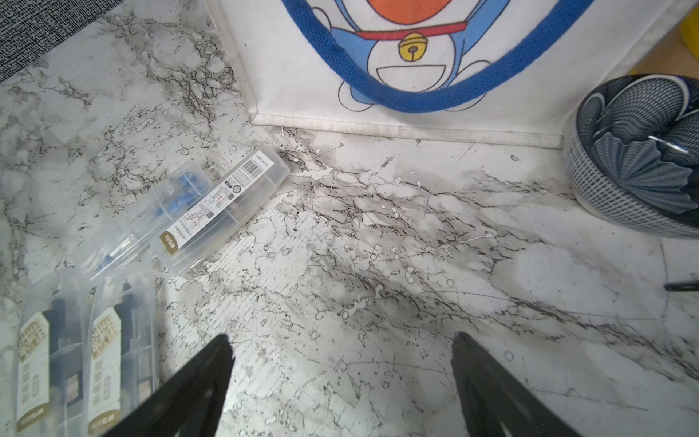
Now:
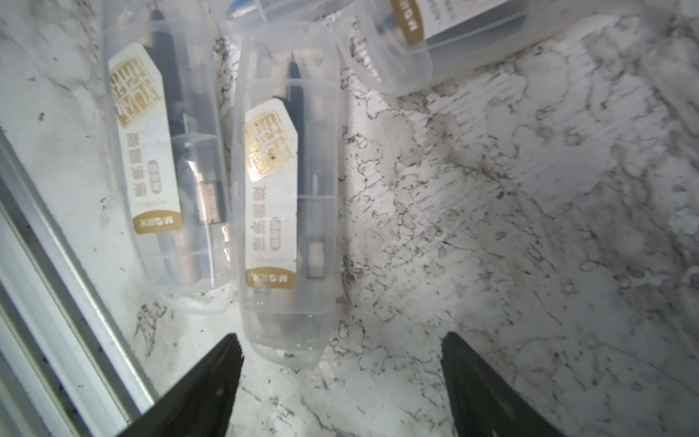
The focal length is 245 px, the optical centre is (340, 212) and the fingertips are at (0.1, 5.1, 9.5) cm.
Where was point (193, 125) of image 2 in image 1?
[68, 342]
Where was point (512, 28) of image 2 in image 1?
[225, 223]
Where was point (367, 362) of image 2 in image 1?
out of view
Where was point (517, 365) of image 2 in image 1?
[301, 411]
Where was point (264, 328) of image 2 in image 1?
out of view
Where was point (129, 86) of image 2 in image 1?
[29, 337]
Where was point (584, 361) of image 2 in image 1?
[344, 383]
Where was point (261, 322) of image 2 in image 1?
out of view
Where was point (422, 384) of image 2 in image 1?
out of view
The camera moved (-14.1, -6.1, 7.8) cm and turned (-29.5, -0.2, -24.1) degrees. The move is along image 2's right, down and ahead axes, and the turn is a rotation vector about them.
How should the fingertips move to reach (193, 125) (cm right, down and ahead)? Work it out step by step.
Same point in image 1: (68, 342)
Lens distortion: small
Corrected for the turn = (68, 342) rotated by (29.5, 0.2, 24.1) degrees = (71, 93)
Disparity in x = 71 - 193 = -122 px
Pixels from centre = 71 - 340 = -269 px
Depth = (focal length × move right - pixels from centre × move ahead) / disparity = (245 × (-14.1) - (-269) × 7.8) / (-122) = (-3454.5 - (-2098.2)) / (-122) = -1356.3 / (-122) = 11.1 cm
Right of the camera ≈ -6.7 cm
Down from the camera ≈ -3.7 cm
From the fingertips = (right, down, depth) - fingertips = (-6.7, -3.7, 11.1) - (0.1, 5.1, 9.5) = (-6.8, -8.8, 1.6) cm
Between the fingers? no
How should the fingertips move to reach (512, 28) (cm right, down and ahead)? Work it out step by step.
Same point in image 1: (225, 223)
Lens distortion: small
Corrected for the turn = (225, 223) rotated by (29.5, 0.2, 24.1) degrees = (242, 31)
Disparity in x = 242 - 512 = -270 px
Pixels from centre = 242 - 340 = -98 px
Depth = (focal length × move right - pixels from centre × move ahead) / disparity = (245 × (-14.1) - (-98) × 7.8) / (-270) = (-3454.5 - (-764.4)) / (-270) = -2690.1 / (-270) = 10.0 cm
Right of the camera ≈ 7.0 cm
Down from the camera ≈ -7.0 cm
From the fingertips = (right, down, depth) - fingertips = (7.0, -7.0, 10.0) - (0.1, 5.1, 9.5) = (6.9, -12.1, 0.5) cm
Between the fingers? no
